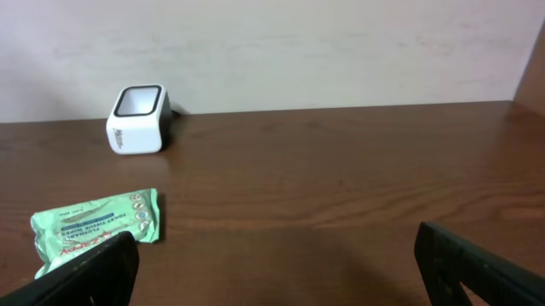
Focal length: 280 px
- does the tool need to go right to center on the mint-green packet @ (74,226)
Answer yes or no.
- No.
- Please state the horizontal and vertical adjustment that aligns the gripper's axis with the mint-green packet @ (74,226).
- Left 0.206 m, down 0.119 m.
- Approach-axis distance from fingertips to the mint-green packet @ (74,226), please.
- About 0.155 m.
